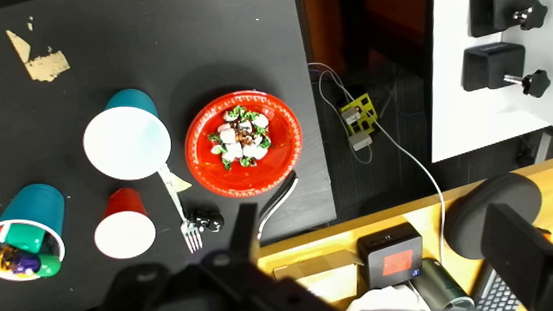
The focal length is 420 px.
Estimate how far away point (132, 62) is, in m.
0.57
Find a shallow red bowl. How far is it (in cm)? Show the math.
Position in the image: (243, 183)
Opposite edges: (187, 163), (299, 125)
Span in the image = sqrt((299 - 187)^2 + (163 - 125)^2) = 118 px
Actual span: about 18.0 cm
Depth = focal length * actual span / span in the image = 420 * 18.0 / 118 = 64.1 cm
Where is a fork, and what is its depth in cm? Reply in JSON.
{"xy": [190, 231], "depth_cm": 75.1}
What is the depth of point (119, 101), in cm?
52.1
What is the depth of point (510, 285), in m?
0.14
